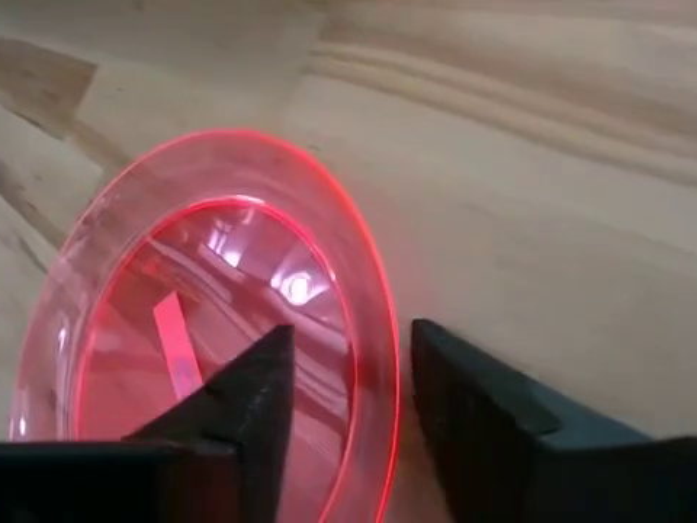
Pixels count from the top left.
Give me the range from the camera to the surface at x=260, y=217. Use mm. 150mm
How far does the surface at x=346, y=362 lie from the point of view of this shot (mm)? 123mm
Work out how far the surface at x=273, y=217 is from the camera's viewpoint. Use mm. 147mm
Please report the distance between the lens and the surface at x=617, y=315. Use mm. 96mm
